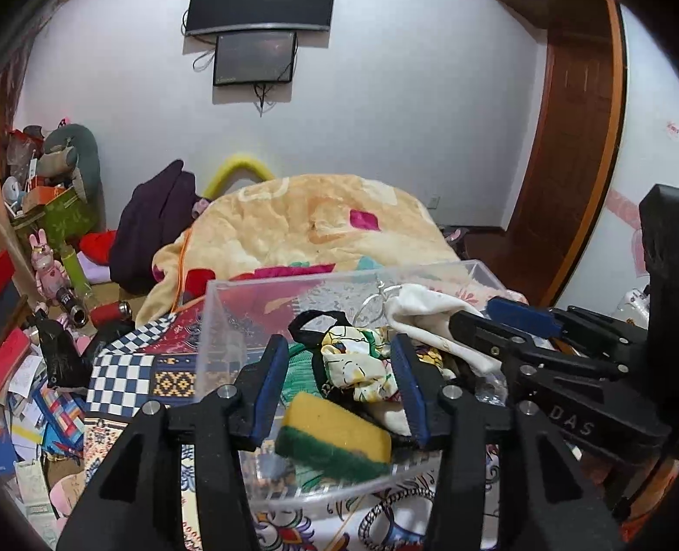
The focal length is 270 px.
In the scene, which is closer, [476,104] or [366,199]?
[366,199]

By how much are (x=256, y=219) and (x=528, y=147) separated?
221.6 centimetres

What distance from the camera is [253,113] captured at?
1141 mm

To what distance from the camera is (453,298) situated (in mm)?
188

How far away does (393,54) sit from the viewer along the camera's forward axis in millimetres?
1089

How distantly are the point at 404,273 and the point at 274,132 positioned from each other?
4.343 ft

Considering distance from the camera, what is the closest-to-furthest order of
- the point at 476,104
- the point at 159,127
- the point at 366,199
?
the point at 366,199
the point at 159,127
the point at 476,104

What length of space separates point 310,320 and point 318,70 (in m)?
1.40

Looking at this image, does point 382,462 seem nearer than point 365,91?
Yes

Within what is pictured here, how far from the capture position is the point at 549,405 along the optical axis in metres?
0.06

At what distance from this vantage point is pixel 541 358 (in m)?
0.09

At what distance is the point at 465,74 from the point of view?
121.7 cm

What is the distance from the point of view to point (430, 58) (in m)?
1.13

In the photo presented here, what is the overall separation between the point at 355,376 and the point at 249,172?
1413 mm

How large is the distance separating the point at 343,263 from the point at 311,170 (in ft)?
3.62

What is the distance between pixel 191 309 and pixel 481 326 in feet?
1.19

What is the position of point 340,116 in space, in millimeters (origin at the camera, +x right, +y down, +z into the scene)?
(2, -867, 1273)

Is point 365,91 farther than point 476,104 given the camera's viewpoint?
No

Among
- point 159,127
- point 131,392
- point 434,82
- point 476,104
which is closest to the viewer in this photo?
point 131,392

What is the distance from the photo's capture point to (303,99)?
1.17 metres

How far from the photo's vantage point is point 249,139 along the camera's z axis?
4.019 ft

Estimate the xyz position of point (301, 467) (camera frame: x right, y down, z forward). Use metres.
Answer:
(-0.023, 0.117, 0.130)

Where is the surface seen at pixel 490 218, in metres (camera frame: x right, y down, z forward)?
(1.321, -0.502, 2.036)
